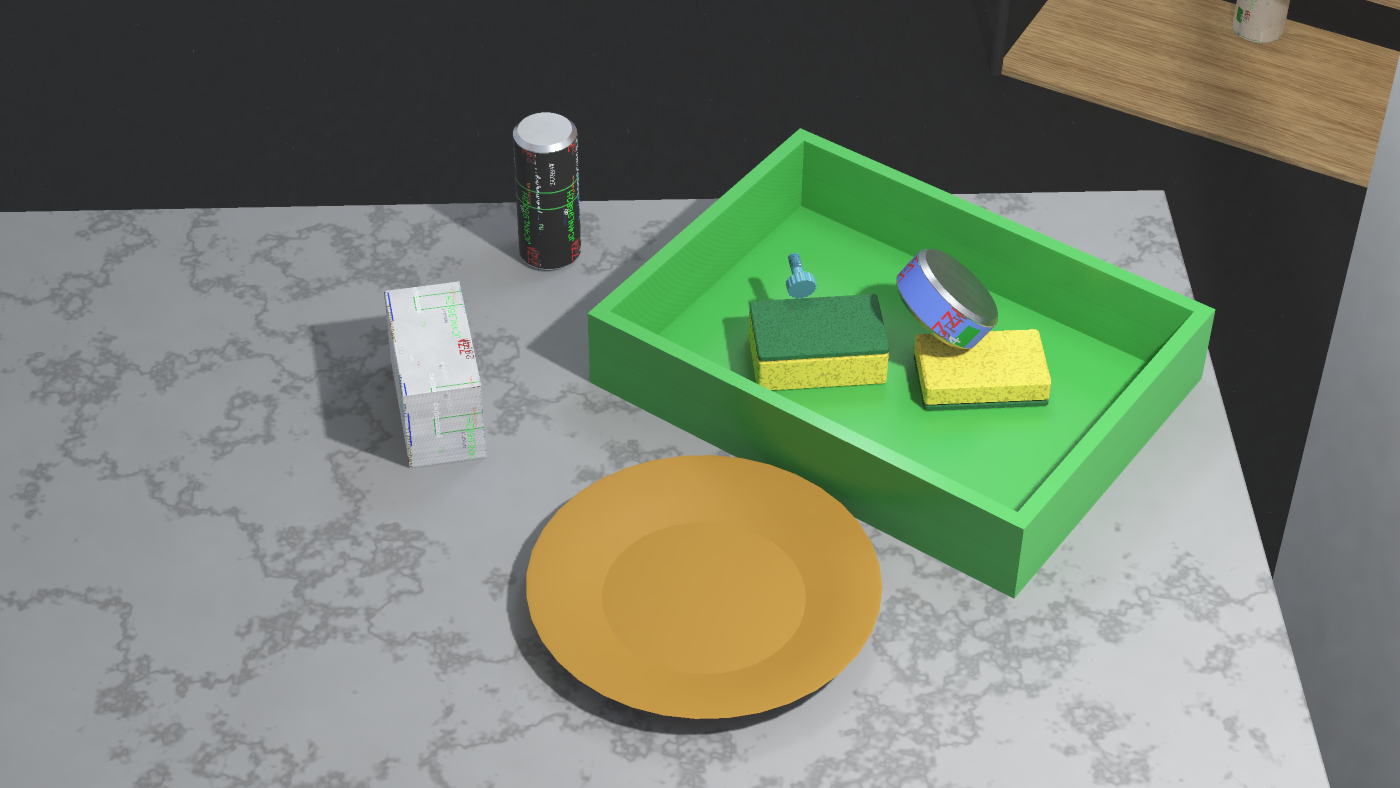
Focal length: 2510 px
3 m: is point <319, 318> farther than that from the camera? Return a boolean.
False

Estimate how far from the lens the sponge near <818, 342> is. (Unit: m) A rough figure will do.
About 2.0 m.

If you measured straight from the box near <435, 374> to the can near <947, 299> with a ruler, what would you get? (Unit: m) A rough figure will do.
About 0.4 m.

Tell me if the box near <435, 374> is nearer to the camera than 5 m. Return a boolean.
True

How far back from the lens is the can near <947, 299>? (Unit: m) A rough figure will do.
About 2.0 m.

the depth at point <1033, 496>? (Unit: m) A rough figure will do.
About 1.8 m.

